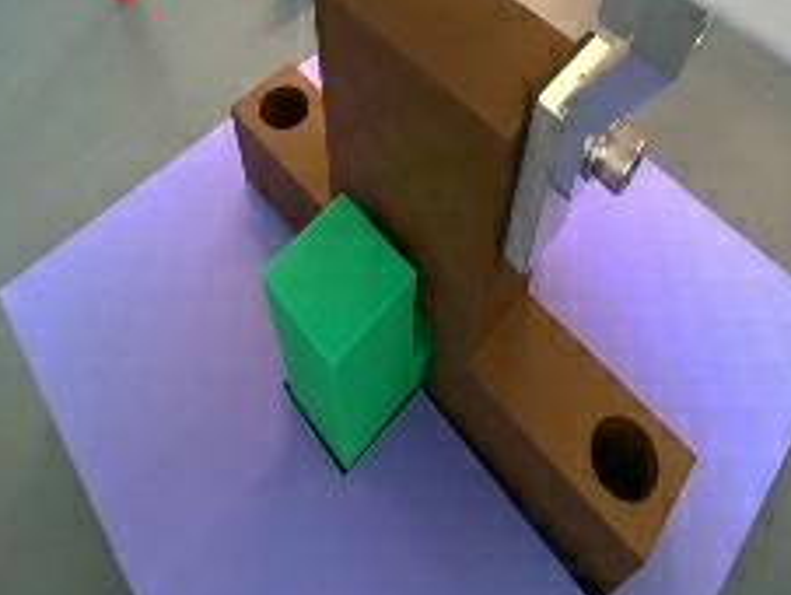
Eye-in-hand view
> If this photo were printed across a two-page spread, which page would the purple-blue board @ <173, 393> be on, right or left? Return JSON.
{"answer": "left"}
> Where should a robot be, right or left of the purple-blue board @ <173, 393>, to push it away from the side edge of the picture it's nearest? Return JSON.
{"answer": "left"}
